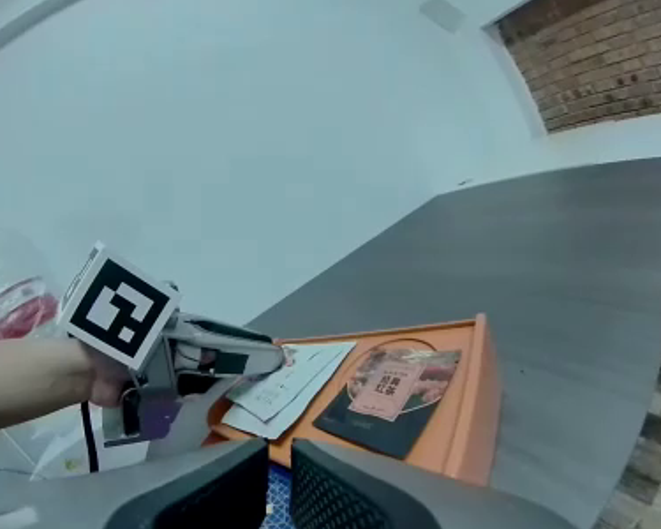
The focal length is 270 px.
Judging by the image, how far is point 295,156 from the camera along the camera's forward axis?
80.5 cm

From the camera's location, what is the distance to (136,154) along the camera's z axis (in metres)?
0.610

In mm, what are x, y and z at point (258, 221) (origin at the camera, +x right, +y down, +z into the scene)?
(-205, -129, 760)

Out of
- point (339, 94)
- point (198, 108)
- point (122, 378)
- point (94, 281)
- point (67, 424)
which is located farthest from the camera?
point (339, 94)

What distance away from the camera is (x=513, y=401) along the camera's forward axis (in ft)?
0.591

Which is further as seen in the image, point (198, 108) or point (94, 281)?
point (198, 108)

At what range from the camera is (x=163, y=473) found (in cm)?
5.1

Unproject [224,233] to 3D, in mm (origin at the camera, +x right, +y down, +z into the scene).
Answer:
(-293, -93, 719)

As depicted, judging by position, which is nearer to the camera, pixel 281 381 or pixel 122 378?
pixel 122 378

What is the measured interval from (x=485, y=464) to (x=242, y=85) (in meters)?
0.969

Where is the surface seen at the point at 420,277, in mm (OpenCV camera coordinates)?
(161, 21, 479)

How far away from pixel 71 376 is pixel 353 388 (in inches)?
8.64

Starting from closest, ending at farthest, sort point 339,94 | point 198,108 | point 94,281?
point 94,281
point 198,108
point 339,94

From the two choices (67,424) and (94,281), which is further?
(67,424)

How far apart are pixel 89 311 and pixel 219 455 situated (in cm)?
13.6

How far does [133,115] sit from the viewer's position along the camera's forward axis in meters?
0.601

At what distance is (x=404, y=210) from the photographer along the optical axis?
97.8 centimetres

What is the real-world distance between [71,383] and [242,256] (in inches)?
24.49

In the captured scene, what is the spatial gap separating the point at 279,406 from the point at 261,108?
2.736 ft

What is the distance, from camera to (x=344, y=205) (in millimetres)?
876

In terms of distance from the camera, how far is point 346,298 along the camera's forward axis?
0.554 meters

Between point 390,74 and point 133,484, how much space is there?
4.083 feet

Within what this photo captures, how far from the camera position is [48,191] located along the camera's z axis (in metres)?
0.493
